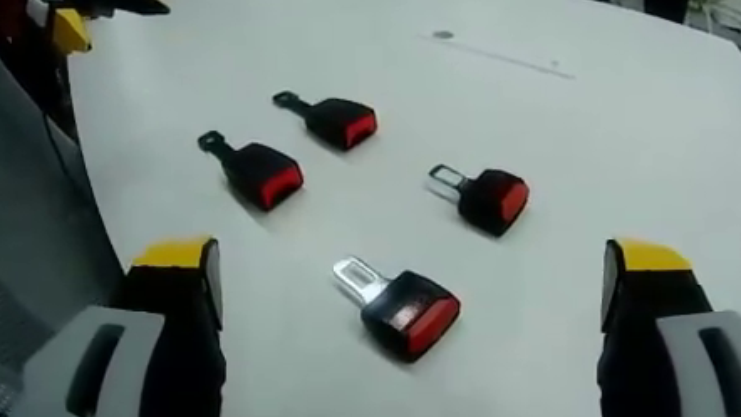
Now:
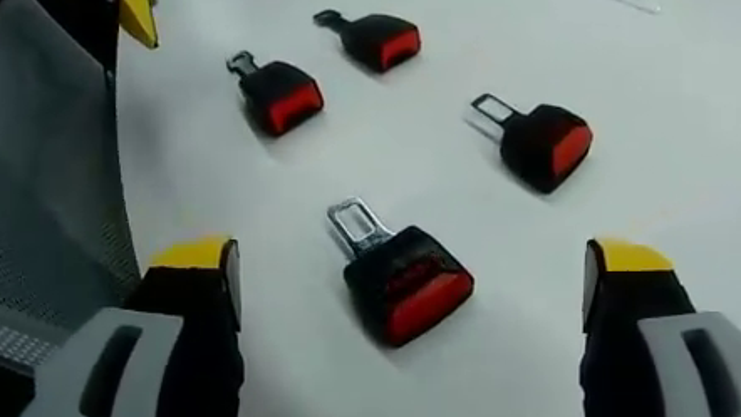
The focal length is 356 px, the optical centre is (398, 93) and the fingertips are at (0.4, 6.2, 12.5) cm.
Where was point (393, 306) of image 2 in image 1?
[405, 332]
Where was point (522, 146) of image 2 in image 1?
[476, 202]
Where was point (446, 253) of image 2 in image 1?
[437, 286]
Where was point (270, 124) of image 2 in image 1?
[262, 201]
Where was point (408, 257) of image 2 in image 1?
[408, 293]
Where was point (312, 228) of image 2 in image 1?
[322, 286]
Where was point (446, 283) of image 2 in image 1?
[441, 308]
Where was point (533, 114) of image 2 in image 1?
[480, 178]
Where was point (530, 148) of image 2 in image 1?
[483, 203]
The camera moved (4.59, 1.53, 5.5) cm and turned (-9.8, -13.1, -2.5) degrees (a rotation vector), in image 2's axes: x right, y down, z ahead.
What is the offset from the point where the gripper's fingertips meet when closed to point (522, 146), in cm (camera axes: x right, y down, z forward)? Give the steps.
Match in image 1: (476, 202)
Lens distortion: small
With the camera's turn undone = (476, 202) rotated by (9.8, 13.1, 2.5) degrees = (559, 149)
Disparity in x = 559 − 522 = 37 px
Pixels from centre = 559 − 398 = 161 px
Depth = (focal length × move right − pixels from centre × move ahead) / disparity = (356 × 4.59 − 161 × 5.5) / 37 = (1634.04 − 885.5) / 37 = 748.54 / 37 = 20.2 cm
Right of the camera ≈ 7.4 cm
Down from the camera ≈ 3.2 cm
Offset = (right, down, depth) − fingertips = (7.4, 3.2, 20.2) − (0.4, 6.2, 12.5) = (7.0, -3.0, 7.7) cm
Between the fingers? no
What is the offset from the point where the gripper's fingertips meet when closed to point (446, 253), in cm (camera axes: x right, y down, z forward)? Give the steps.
Match in image 1: (437, 286)
Lens distortion: large, but it has little effect on this depth
With the camera's turn undone = (437, 286) rotated by (9.8, 13.1, 2.5) degrees = (510, 223)
Disparity in x = 510 − 446 = 64 px
Pixels from centre = 510 − 398 = 112 px
Depth = (focal length × move right − pixels from centre × move ahead) / disparity = (356 × 4.59 − 112 × 5.5) / 64 = (1634.04 − 616) / 64 = 1018.04 / 64 = 15.9 cm
Right of the camera ≈ 2.3 cm
Down from the camera ≈ 7.8 cm
Offset = (right, down, depth) − fingertips = (2.3, 7.8, 15.9) − (0.4, 6.2, 12.5) = (1.9, 1.6, 3.4) cm
Between the fingers? no
